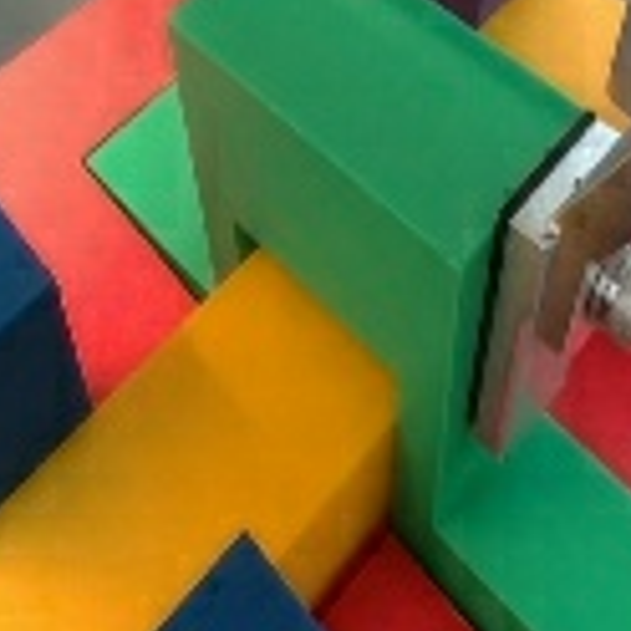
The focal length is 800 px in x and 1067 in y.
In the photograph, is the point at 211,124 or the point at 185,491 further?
the point at 211,124

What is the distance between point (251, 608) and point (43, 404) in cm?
5.0

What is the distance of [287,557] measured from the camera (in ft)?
0.40

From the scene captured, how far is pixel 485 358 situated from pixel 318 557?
0.122ft

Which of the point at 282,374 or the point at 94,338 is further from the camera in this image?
the point at 94,338

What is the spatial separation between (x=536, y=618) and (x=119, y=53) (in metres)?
0.15

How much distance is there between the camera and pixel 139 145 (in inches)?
7.76

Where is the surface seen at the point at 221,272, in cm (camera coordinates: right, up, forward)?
(-2.0, 0.7, 17.2)

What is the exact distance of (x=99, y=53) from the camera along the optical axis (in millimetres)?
212

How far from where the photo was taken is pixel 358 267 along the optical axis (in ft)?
0.41

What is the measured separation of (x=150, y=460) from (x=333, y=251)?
0.126ft

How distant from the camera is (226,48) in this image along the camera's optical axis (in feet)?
0.43

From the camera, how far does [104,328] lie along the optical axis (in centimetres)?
17.4

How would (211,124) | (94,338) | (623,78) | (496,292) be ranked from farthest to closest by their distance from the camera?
(94,338), (211,124), (496,292), (623,78)

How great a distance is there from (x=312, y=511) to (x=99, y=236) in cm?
8.9

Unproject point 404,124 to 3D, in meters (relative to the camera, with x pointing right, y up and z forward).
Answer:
(0.013, 0.021, 0.120)

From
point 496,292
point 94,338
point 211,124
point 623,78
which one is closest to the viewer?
point 623,78

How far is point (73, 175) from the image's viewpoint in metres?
0.19

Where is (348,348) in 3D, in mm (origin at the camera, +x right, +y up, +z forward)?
(6, -4, 133)

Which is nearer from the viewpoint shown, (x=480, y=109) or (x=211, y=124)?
(x=480, y=109)

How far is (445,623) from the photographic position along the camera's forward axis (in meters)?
0.15

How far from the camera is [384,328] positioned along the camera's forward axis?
127 mm

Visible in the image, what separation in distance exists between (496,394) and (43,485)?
7.3 centimetres
